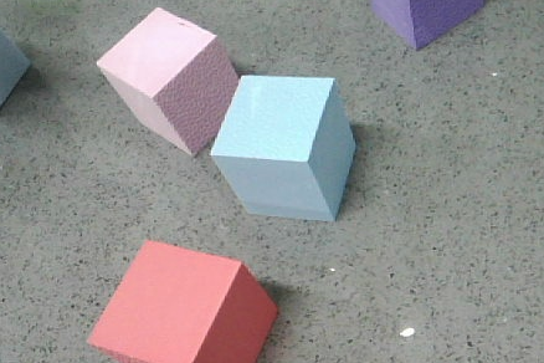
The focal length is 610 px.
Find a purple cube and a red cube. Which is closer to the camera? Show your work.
Purple cube: pixel (421, 13), depth ≈ 41.3 cm
Red cube: pixel (186, 320), depth ≈ 29.9 cm
Depths: 29.9 < 41.3
Closer: red cube
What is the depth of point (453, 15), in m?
0.430
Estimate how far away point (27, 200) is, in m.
0.445
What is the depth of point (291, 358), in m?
0.344
